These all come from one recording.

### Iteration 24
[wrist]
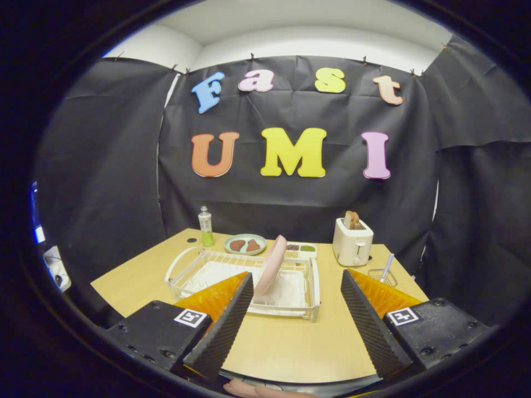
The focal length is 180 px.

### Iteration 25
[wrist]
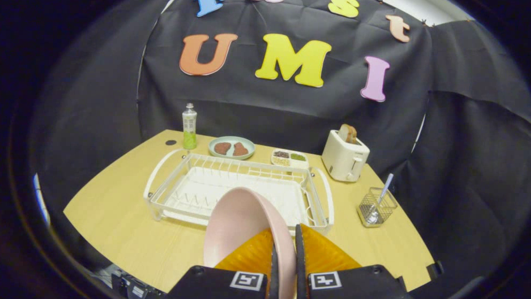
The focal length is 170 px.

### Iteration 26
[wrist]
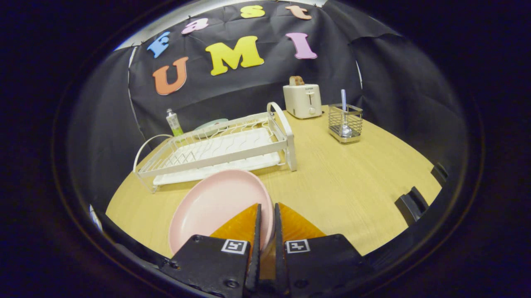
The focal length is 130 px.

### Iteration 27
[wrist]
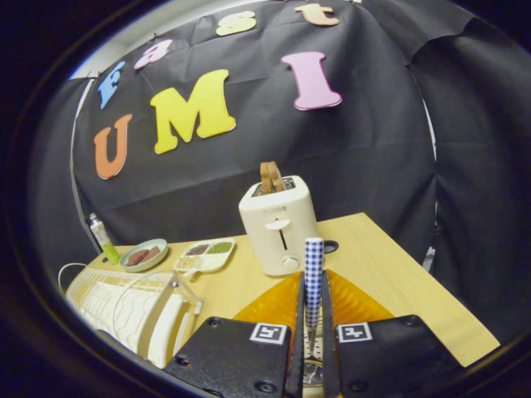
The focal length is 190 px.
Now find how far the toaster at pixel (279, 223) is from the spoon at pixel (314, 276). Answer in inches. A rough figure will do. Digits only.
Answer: 7
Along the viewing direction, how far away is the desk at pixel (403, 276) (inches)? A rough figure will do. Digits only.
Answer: 9
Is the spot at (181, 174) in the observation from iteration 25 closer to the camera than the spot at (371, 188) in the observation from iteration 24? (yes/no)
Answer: yes
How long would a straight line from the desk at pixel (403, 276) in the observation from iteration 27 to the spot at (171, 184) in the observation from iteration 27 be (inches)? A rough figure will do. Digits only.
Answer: 30
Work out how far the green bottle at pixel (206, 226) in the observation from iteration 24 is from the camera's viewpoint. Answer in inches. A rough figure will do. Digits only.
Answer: 32
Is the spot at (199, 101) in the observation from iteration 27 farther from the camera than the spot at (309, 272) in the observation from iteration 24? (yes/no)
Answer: yes
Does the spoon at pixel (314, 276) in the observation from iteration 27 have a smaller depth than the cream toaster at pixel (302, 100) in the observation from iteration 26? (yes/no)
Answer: yes
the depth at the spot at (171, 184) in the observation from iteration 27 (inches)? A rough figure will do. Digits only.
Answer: 26
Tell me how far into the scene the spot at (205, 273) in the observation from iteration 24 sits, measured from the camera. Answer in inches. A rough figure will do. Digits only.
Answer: 22
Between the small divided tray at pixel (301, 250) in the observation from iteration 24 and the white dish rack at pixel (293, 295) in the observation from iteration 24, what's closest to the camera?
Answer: white dish rack
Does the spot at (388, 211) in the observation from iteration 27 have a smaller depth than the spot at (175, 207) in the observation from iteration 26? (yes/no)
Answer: no
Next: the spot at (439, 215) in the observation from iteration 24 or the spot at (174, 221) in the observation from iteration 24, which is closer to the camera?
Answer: spot at (439, 215) in the observation from iteration 24
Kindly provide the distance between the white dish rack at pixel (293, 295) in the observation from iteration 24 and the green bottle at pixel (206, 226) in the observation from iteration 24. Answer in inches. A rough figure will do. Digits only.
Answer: 21
